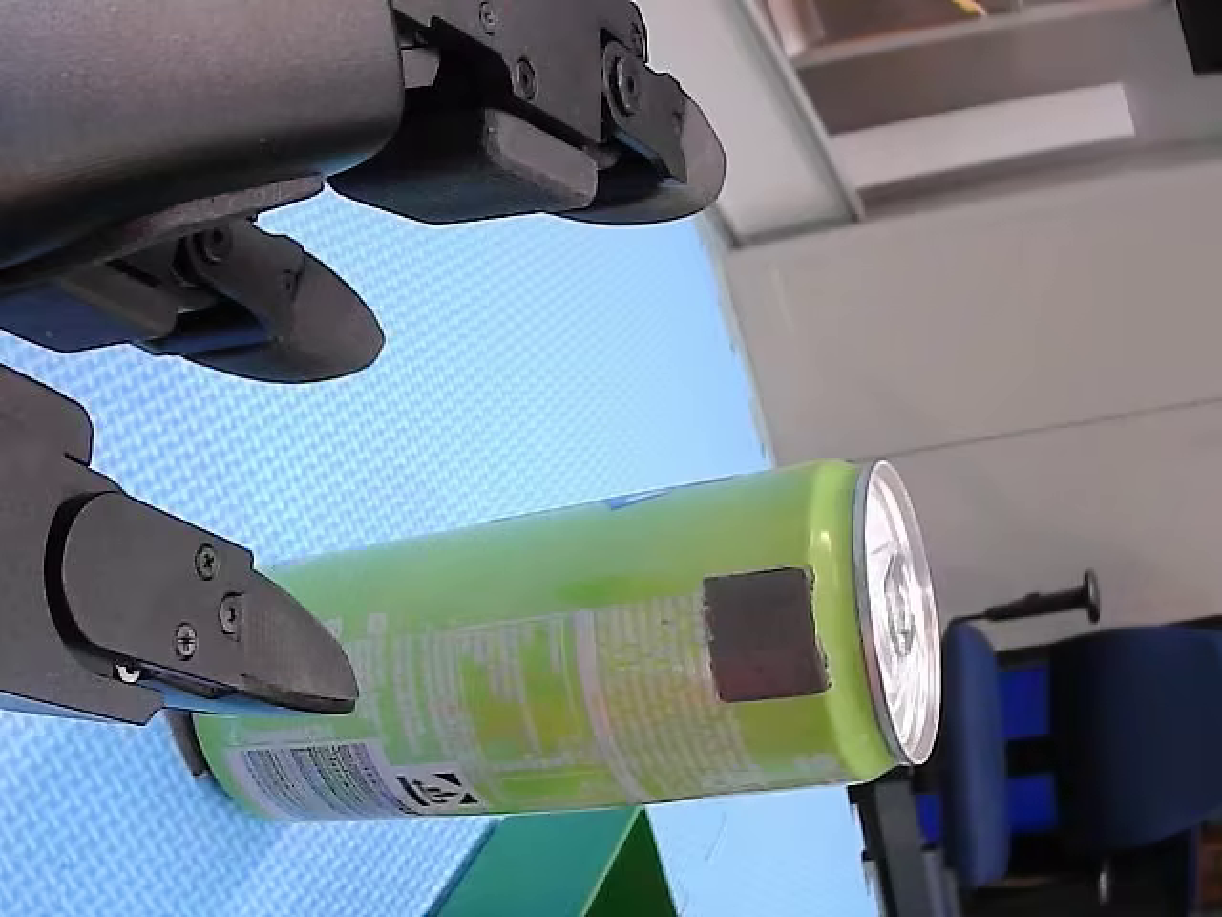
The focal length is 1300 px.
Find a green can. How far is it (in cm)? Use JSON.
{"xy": [711, 639], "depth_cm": 19.6}
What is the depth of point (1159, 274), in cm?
214.4
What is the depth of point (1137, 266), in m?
2.159
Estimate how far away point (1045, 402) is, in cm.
229.4
